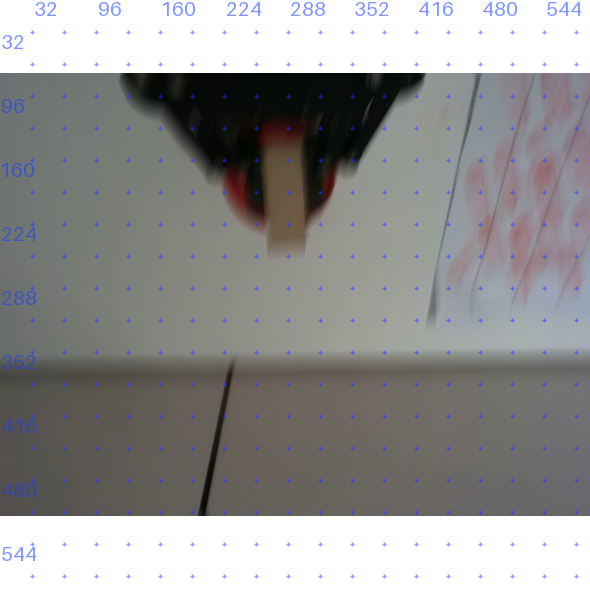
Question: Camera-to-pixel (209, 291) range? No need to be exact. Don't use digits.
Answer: twenty-six centimetres

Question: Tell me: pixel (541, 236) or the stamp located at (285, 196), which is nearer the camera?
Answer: the stamp located at (285, 196)

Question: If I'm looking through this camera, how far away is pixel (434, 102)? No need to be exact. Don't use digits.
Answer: twenty centimetres

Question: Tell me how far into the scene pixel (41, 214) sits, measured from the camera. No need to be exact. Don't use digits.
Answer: twenty-three centimetres

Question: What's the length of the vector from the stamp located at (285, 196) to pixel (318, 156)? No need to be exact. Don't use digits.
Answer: two centimetres

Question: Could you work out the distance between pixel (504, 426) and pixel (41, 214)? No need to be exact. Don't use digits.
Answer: thirty-four centimetres

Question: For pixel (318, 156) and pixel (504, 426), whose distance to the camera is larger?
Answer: pixel (504, 426)

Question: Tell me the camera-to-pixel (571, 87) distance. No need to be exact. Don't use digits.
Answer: nineteen centimetres

